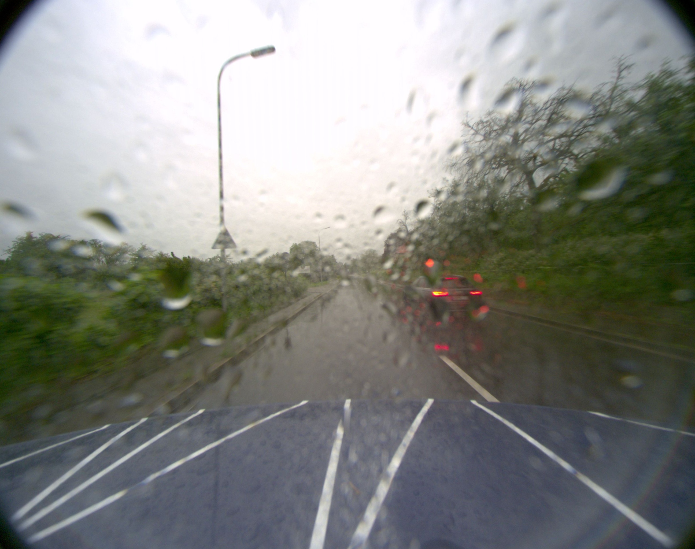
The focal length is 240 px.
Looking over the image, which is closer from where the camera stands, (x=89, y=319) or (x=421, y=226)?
(x=89, y=319)

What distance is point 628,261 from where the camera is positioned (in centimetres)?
882

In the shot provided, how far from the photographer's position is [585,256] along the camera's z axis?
32.3ft

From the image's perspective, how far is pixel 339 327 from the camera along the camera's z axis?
25.3ft

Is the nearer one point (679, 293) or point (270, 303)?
point (679, 293)

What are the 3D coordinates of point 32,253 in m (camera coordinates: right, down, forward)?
(-57.26, -4.31, 44.10)

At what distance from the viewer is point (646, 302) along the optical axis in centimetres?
608

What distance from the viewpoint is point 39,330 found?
326 centimetres

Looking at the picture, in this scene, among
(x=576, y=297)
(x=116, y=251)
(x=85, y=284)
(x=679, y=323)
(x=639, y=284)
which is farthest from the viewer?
(x=116, y=251)

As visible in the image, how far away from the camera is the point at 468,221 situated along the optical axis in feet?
68.3

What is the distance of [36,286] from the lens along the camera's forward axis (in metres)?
40.6

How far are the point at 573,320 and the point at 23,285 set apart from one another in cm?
6735

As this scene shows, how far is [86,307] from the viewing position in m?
3.82

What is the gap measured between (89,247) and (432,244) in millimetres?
78003

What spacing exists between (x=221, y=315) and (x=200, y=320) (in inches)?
25.0

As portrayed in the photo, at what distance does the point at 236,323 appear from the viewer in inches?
311

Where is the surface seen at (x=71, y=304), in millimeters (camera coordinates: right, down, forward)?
(-4150, 408, 3657)

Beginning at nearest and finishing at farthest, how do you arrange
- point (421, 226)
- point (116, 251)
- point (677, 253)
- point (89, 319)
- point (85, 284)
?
point (89, 319)
point (677, 253)
point (421, 226)
point (85, 284)
point (116, 251)

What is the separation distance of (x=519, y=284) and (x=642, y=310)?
4067 mm

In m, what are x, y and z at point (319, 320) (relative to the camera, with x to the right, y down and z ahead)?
(-1.09, 1.61, 9.11)

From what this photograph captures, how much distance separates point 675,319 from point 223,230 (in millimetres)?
11585

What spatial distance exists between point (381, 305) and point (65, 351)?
10.9 metres
